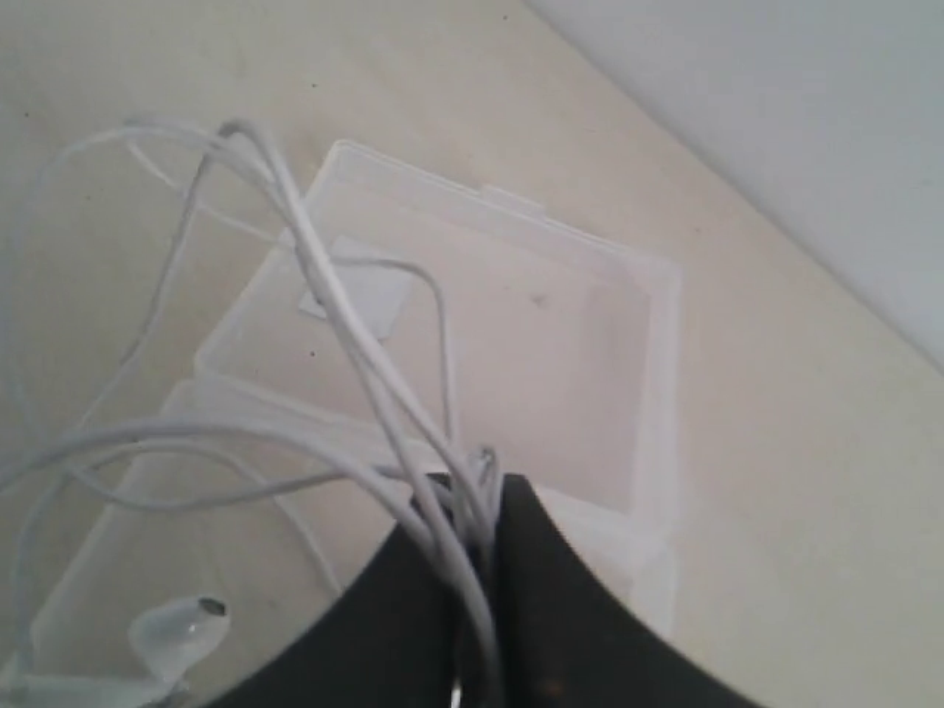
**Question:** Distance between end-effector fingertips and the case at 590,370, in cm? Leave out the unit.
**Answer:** 9.5

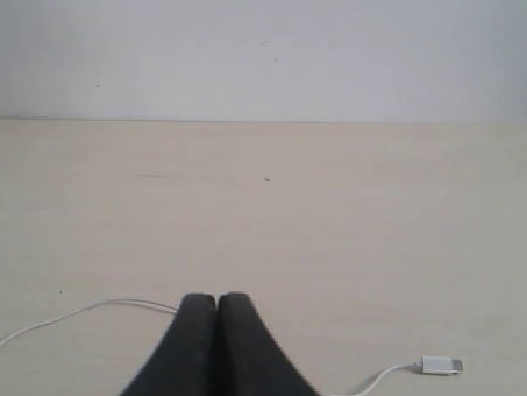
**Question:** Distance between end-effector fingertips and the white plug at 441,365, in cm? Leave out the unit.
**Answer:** 29.9

